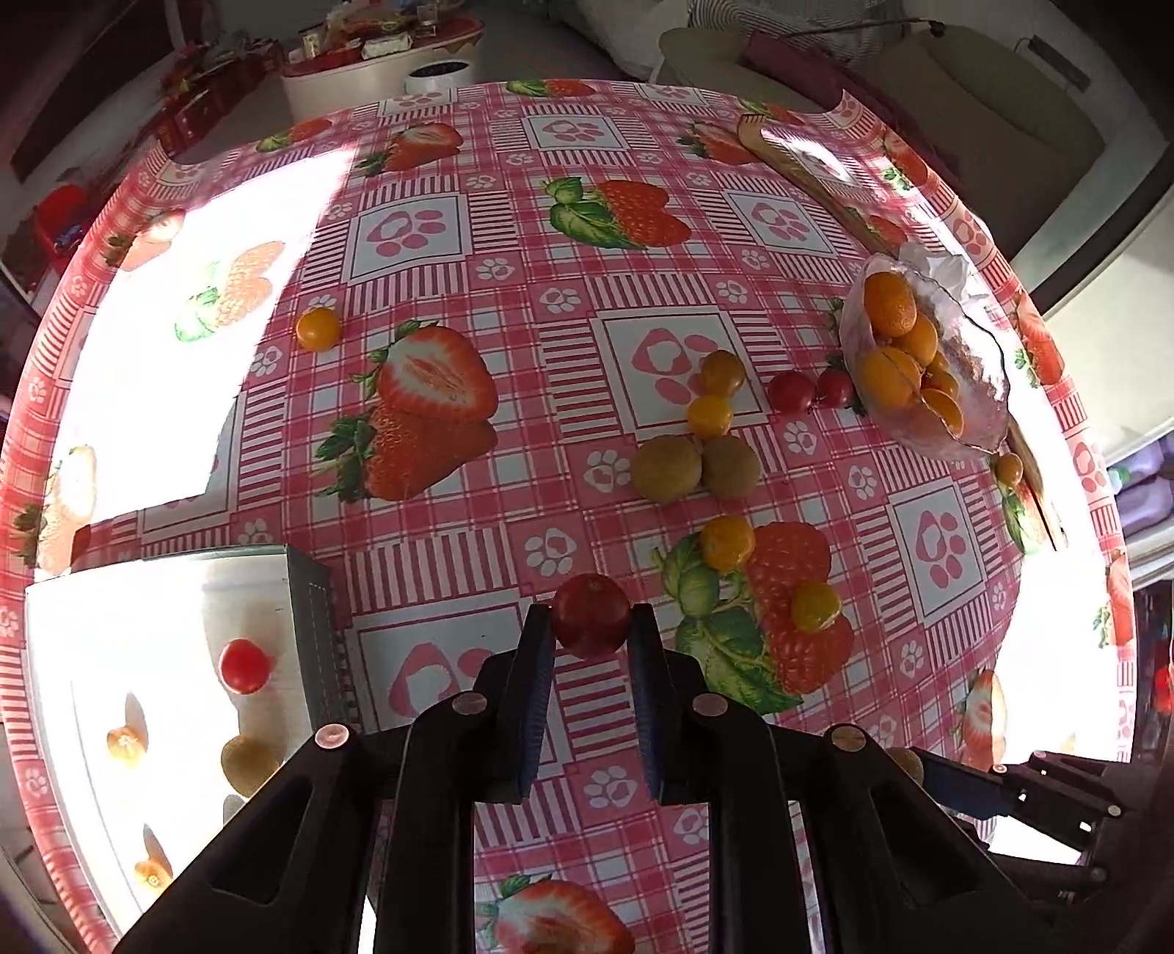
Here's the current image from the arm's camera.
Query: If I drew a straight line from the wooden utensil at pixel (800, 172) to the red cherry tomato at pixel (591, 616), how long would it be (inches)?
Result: approx 16 inches
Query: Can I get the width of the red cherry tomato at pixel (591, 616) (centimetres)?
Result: About 2 centimetres.
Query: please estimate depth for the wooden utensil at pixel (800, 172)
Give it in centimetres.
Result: I'd say 29 centimetres.
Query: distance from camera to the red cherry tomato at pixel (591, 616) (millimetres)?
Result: Roughly 114 millimetres from the viewpoint.
